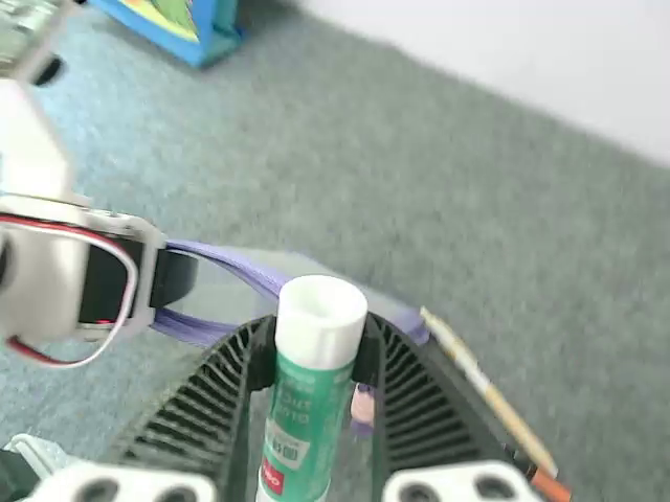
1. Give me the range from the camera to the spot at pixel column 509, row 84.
49.1 centimetres or so.
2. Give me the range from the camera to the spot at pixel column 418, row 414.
9.4 centimetres or so.
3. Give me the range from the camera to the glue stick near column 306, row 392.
12.1 centimetres or so.
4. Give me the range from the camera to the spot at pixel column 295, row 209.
45.7 centimetres or so.
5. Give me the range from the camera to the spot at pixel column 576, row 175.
44.5 centimetres or so.
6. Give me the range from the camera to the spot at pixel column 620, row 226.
41.4 centimetres or so.
